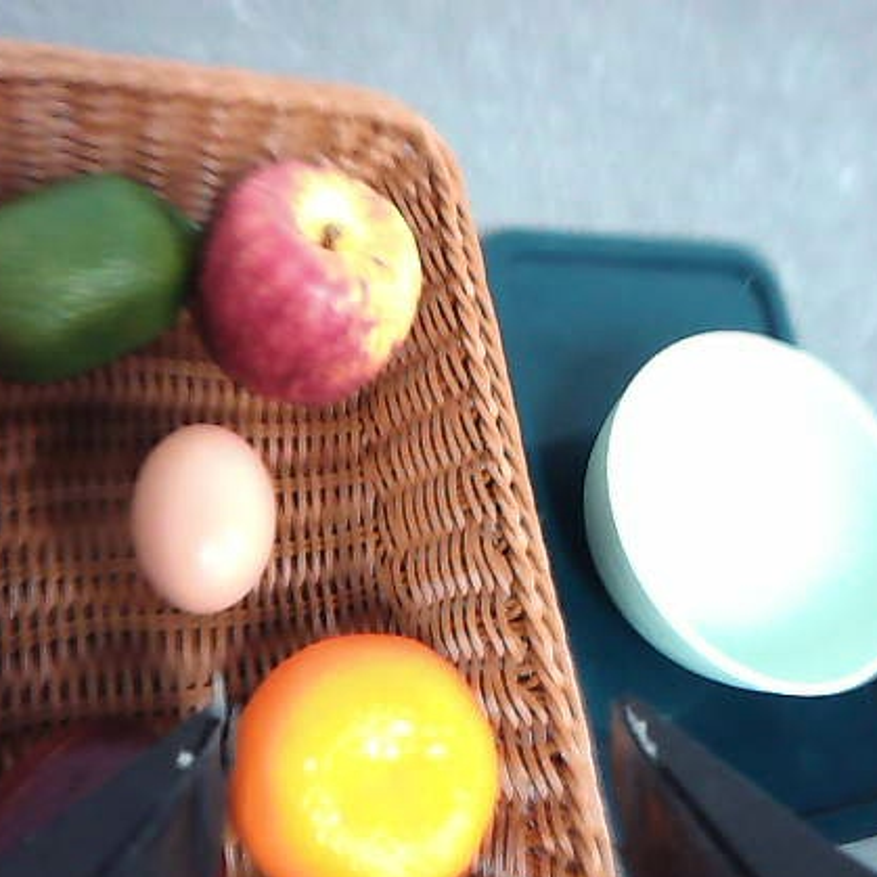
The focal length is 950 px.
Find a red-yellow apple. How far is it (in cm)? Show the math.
Location: (312, 271)
Endpoints: (280, 399), (338, 169)
Apparent size = √((338 − 280)² + (399 − 169)²) = 237 px
Actual size ≈ 7.7 cm
Depth = focal length × actual size ÷ apparent size = 950 × 7.7 ÷ 237 = 30.9 cm
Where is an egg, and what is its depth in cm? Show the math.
Location: (201, 511)
Endpoints: (203, 425), (203, 612)
Apparent size = 612 − 425 = 187 px
Actual size ≈ 5.7 cm
Depth = focal length × actual size ÷ apparent size = 950 × 5.7 ÷ 187 = 29.0 cm
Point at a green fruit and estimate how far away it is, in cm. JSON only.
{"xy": [72, 273], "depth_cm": 27.5}
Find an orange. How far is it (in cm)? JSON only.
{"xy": [365, 775], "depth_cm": 25.5}
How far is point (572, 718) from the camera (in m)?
0.290
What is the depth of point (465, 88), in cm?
44.1
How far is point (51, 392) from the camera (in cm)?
31.6
